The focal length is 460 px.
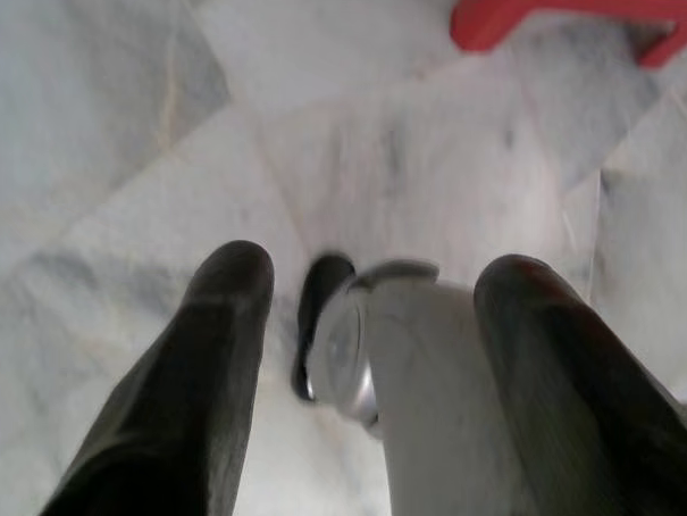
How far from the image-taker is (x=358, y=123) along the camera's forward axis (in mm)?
616

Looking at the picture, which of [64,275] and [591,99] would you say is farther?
[591,99]

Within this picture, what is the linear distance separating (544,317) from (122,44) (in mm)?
671

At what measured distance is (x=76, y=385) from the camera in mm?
581

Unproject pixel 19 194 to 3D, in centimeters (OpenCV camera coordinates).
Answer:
(-41.2, -8.0, 57.7)

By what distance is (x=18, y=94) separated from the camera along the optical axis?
1.895ft

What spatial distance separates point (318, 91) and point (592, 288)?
1.545 ft

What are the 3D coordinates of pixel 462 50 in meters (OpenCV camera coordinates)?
(0.164, -0.287, 0.631)

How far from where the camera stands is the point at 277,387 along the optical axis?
0.606m

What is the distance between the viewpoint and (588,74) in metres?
0.653

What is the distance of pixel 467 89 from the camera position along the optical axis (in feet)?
2.072

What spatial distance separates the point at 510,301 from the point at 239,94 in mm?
586

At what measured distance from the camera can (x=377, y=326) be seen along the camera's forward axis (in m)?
0.200

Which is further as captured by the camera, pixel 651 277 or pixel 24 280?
pixel 651 277

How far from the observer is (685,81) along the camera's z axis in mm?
672

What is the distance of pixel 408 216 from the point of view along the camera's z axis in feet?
2.040

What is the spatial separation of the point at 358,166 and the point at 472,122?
6.79 inches

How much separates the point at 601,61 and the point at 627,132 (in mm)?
108

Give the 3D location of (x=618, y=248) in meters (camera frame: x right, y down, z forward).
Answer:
(0.393, -0.014, 0.656)

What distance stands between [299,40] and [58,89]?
317mm
